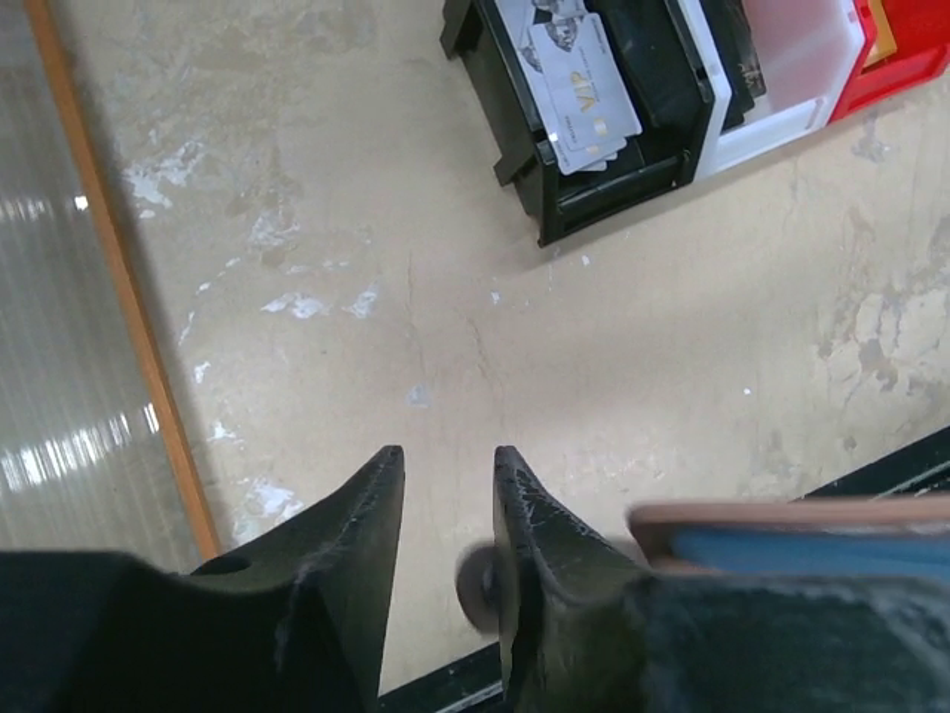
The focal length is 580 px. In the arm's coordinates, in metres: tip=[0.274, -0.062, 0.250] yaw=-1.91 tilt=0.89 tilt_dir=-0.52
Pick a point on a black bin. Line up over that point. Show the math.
Black bin: at (650, 40)
Where the gripper would land: (388, 411)
Offset right in the picture: about 0.159 m
Offset up in the picture: about 0.237 m
Picture right, in the arm's axes = (cos(yaw), sin(yaw)) = (cos(-1.91), sin(-1.91)) = (-0.333, -0.943)
Picture up, in the arm's axes = (-sin(yaw), cos(yaw)) = (0.943, -0.333)
Move = offset right * picture right + offset up * picture up = 0.159 * (-0.333, -0.943) + 0.237 * (0.943, -0.333) = (0.171, -0.229) m
New position = tip + move = (0.274, -0.062) + (0.171, -0.229) = (0.445, -0.291) m
Length of the move = sqrt(0.171^2 + (-0.229)^2) = 0.286 m
Lined up already (within 0.02 m)? 0.286 >= 0.02, so no
